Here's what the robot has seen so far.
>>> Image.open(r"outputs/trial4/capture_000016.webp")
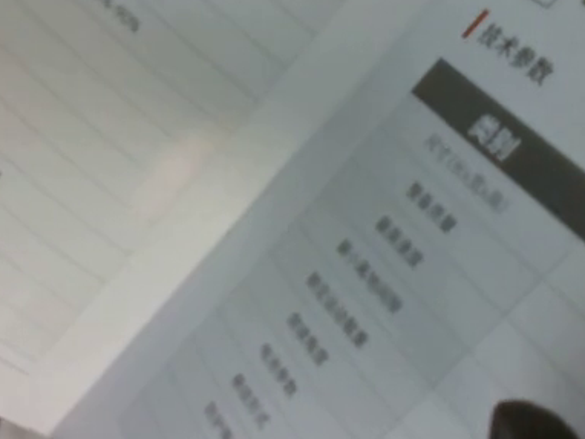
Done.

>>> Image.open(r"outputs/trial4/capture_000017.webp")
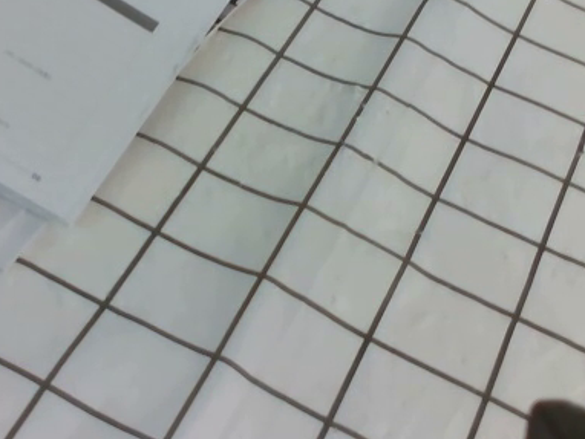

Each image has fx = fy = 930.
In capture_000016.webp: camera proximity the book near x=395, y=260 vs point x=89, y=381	the book near x=395, y=260
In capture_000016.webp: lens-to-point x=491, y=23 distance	18.5 centimetres
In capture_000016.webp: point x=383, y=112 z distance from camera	19.3 centimetres
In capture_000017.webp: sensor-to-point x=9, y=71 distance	39.3 centimetres
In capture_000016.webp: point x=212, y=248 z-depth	20.8 centimetres
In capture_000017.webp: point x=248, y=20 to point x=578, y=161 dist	17.3 centimetres
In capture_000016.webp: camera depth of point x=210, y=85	20.5 centimetres
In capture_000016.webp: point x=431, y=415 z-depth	17.5 centimetres
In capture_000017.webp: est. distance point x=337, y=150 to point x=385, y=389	11.7 centimetres
